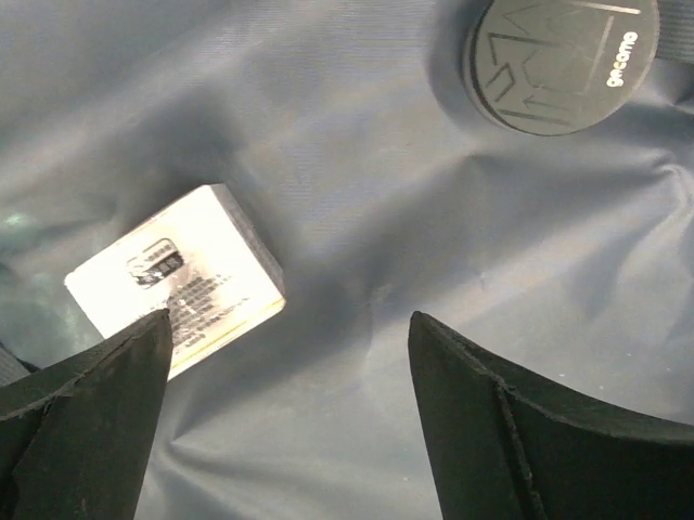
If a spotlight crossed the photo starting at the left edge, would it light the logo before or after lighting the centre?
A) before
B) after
B
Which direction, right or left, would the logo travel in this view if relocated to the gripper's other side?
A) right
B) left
B
